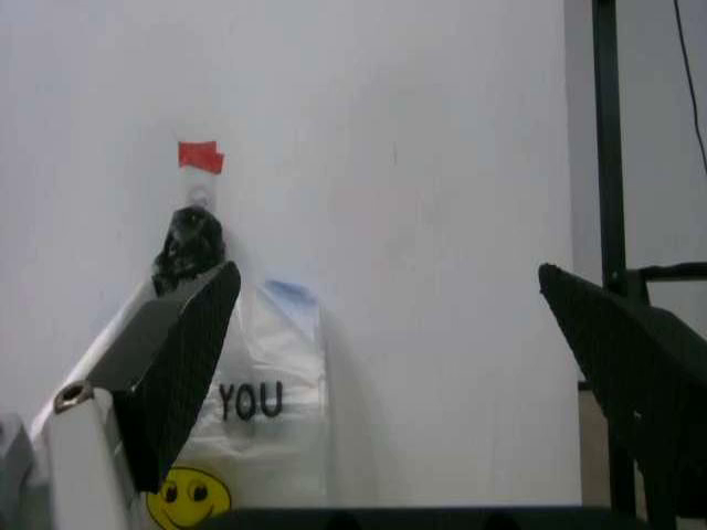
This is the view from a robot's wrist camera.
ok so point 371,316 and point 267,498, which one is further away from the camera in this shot Point 371,316
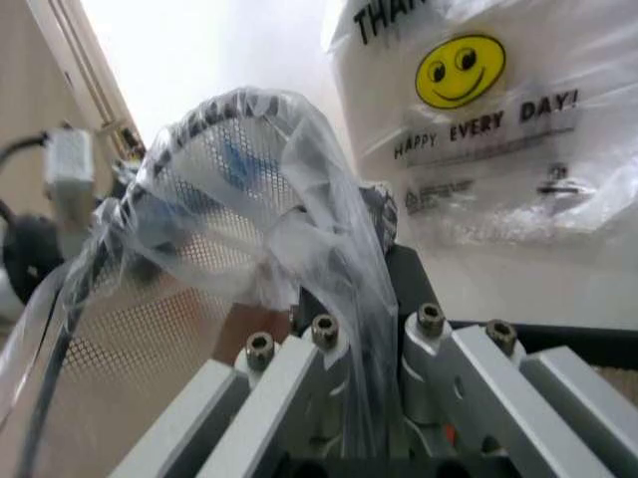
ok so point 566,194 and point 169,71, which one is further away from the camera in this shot Point 169,71
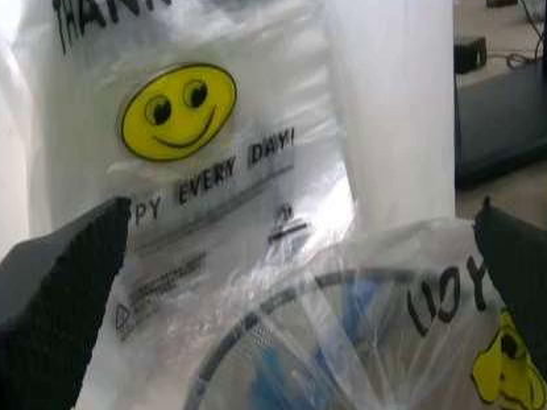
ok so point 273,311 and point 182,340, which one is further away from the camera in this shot Point 182,340
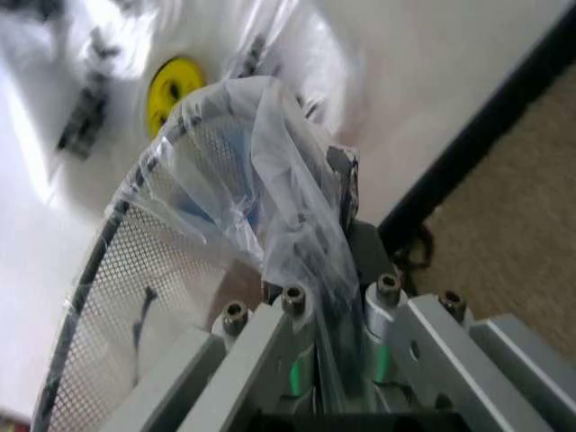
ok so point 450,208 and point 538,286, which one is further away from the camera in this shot Point 450,208
